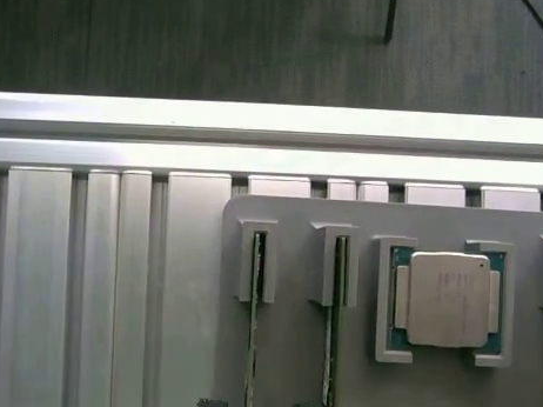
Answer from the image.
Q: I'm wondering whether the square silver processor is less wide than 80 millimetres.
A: Yes
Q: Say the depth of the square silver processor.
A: Roughly 212 millimetres.
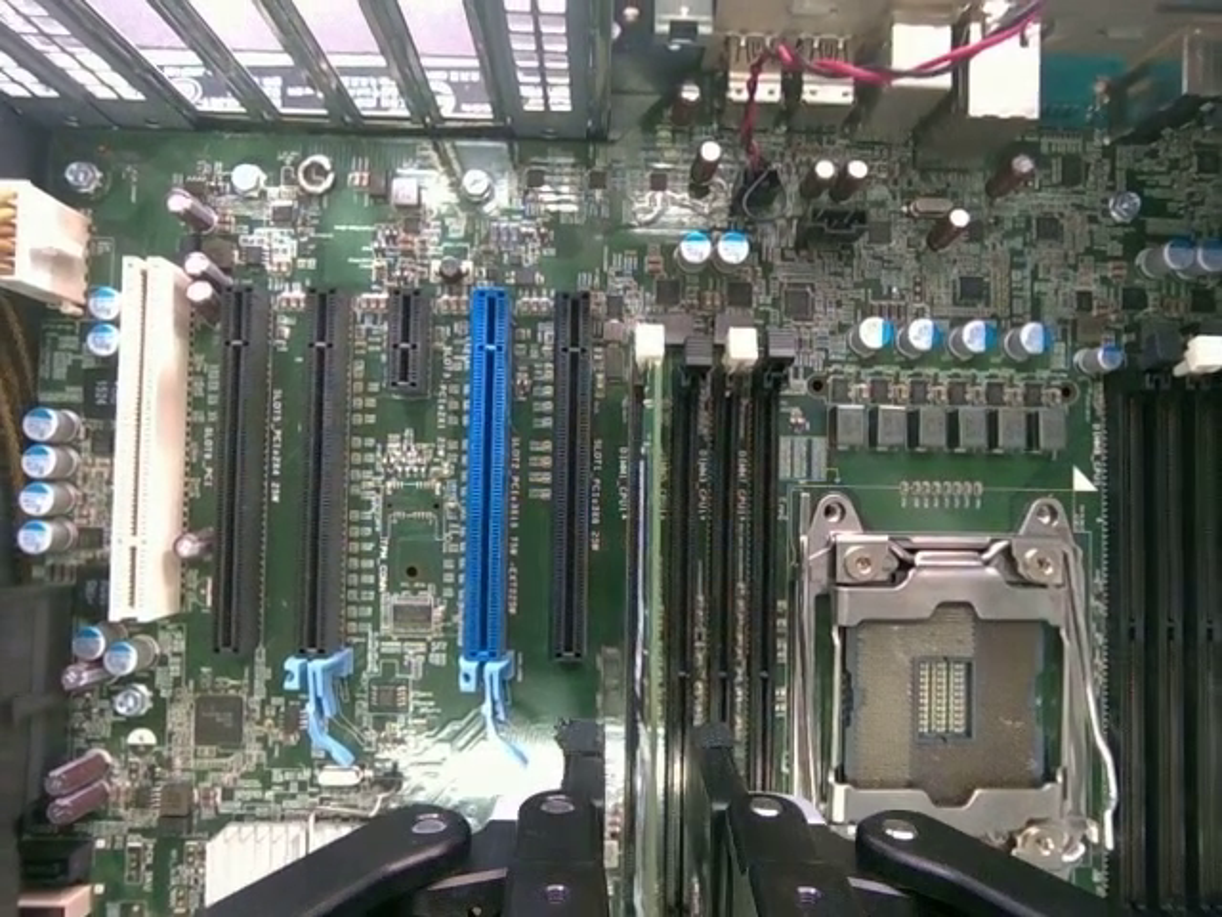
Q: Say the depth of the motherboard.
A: Roughly 190 millimetres.
